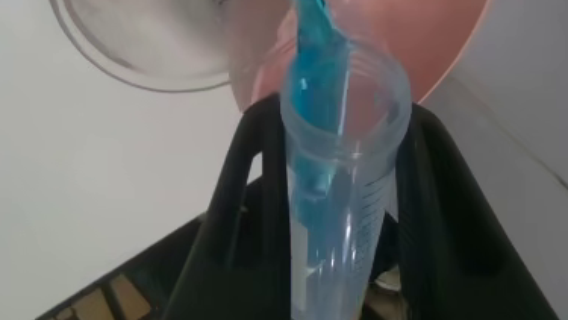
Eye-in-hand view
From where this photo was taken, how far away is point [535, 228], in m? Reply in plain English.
Approximately 0.448 m.

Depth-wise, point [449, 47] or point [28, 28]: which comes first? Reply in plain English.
Point [28, 28] is nearer.

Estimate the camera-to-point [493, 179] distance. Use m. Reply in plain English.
Maybe 0.465 m.

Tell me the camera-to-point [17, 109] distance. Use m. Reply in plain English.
Depth: 0.230 m.

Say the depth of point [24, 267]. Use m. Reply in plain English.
The depth is 0.317 m.

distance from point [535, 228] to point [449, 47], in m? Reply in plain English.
Somewhere around 0.247 m.

